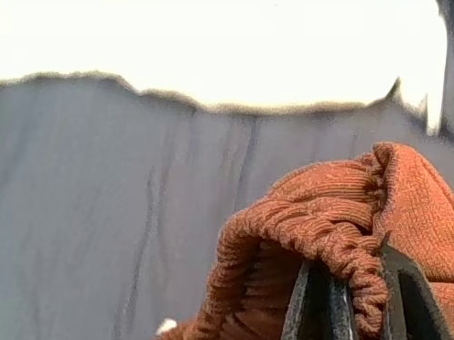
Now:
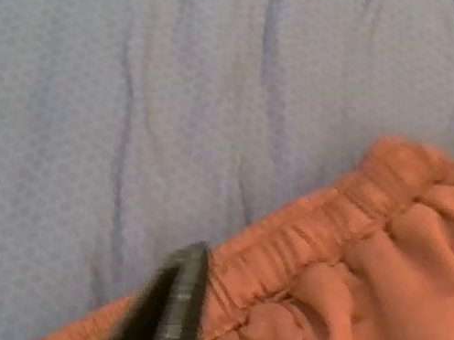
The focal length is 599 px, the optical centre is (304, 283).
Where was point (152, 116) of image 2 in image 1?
[162, 227]
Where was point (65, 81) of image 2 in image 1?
[109, 194]
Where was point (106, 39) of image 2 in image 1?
[139, 169]
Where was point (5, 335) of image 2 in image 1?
out of view
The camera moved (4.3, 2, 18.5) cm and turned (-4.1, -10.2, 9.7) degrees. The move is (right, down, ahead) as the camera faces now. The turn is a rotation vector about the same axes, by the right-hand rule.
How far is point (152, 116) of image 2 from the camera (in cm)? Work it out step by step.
Match in image 1: (162, 227)
Lens distortion: small
Without the rotation = (162, 227) rotated by (4.1, 10.2, -9.7) degrees = (259, 201)
Shift in x = 259 − 152 = 107 px
Pixels from centre = 259 − 304 = -45 px
Depth = (focal length × move right − pixels from centre × move ahead) / shift = (599 × 4.3 − (-45) × 18.5) / 107 = (2575.7 − (-832.5)) / 107 = 3408.2 / 107 = 31.9 cm
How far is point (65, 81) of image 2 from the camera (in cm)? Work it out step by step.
Match in image 1: (109, 194)
Lens distortion: small
Without the rotation = (109, 194) rotated by (4.1, 10.2, -9.7) degrees = (205, 179)
Shift in x = 205 − 65 = 140 px
Pixels from centre = 205 − 304 = -99 px
Depth = (focal length × move right − pixels from centre × move ahead) / shift = (599 × 4.3 − (-99) × 18.5) / 140 = (2575.7 − (-1831.5)) / 140 = 4407.2 / 140 = 31.5 cm
